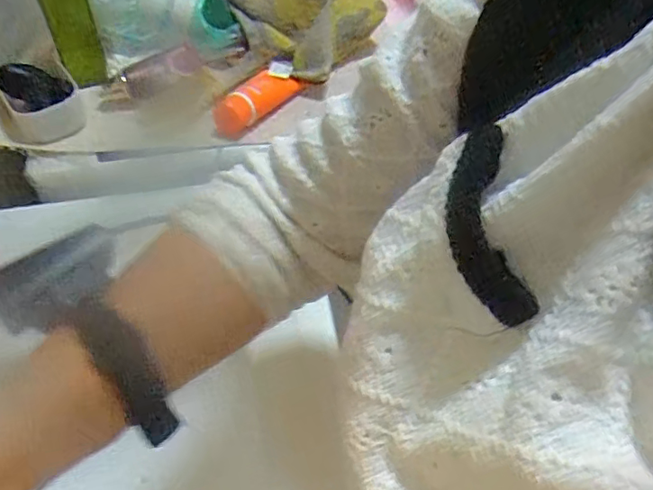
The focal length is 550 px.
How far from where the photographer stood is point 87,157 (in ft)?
1.933

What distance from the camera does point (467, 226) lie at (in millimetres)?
184

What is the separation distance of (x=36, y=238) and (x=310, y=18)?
1.411ft

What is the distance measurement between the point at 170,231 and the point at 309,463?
0.303 metres

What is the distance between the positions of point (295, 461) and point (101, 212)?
1.092 ft

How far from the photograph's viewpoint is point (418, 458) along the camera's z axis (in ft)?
0.634

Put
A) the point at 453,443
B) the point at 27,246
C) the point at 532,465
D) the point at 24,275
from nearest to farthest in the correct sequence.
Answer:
the point at 532,465, the point at 453,443, the point at 24,275, the point at 27,246

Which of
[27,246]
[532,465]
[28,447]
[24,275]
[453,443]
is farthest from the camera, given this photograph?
[27,246]

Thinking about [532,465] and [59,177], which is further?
[59,177]

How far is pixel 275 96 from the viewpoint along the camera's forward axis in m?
0.659

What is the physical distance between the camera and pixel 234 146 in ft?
2.003

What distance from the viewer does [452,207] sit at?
187mm

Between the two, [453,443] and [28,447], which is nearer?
[453,443]

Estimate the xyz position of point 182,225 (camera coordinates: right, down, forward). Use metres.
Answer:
(-0.080, -0.011, 0.300)

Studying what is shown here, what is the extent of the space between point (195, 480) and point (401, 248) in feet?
1.294

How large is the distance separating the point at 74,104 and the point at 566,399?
1.921ft

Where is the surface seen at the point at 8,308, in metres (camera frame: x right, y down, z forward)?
(-0.163, 0.033, 0.271)

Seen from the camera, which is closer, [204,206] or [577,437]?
[577,437]

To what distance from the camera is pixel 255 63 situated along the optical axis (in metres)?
0.677

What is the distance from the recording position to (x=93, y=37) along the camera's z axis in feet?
2.239

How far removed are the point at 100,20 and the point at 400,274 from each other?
635 mm

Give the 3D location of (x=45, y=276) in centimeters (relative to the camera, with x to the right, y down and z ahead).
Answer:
(-15.0, 1.7, 28.3)

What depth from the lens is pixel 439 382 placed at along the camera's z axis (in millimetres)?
200
